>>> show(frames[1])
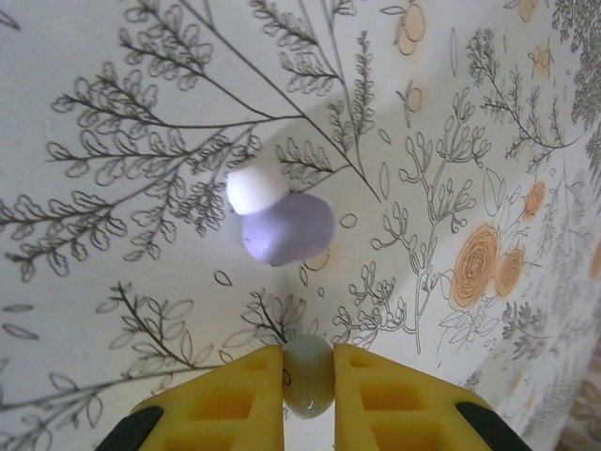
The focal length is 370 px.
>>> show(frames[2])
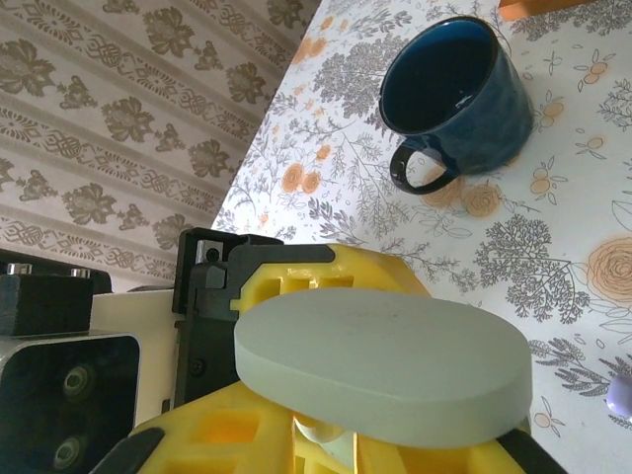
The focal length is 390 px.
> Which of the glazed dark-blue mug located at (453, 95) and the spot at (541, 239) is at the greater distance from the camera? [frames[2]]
When the glazed dark-blue mug located at (453, 95) and the spot at (541, 239) are compared by camera distance, the farther is the glazed dark-blue mug located at (453, 95).
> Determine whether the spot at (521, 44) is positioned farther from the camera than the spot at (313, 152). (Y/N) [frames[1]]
Y.
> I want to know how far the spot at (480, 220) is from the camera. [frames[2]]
The spot at (480, 220) lies at roughly 30.1 cm from the camera.
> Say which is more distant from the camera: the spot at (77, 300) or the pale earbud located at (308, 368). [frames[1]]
Comparing the pale earbud located at (308, 368) and the spot at (77, 300), the more distant object is the pale earbud located at (308, 368).
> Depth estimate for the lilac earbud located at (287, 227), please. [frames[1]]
The distance between the lens and the lilac earbud located at (287, 227) is 7.6 cm.
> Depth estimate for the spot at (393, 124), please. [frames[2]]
The scene depth at the spot at (393, 124) is 28.0 cm.
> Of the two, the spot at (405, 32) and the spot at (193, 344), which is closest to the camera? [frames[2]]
In the depth comparison of the spot at (405, 32) and the spot at (193, 344), the closer one is the spot at (193, 344).
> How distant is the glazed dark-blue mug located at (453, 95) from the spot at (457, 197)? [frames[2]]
The 3D distance between the spot at (457, 197) and the glazed dark-blue mug located at (453, 95) comes to 8.6 cm.
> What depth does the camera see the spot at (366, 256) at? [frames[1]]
The spot at (366, 256) lies at roughly 11.4 cm from the camera.
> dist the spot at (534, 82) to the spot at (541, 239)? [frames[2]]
The distance from the spot at (534, 82) to the spot at (541, 239) is 13.0 cm.
